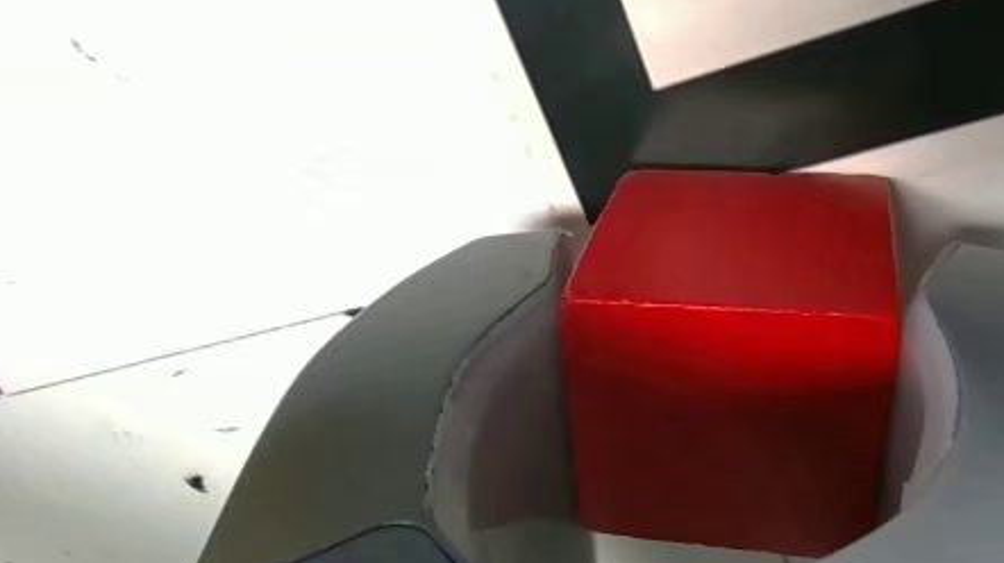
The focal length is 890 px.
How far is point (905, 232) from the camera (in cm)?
13.5
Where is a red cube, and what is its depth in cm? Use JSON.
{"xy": [732, 328], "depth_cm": 10.3}
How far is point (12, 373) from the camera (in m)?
0.210
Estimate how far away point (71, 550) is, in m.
0.244
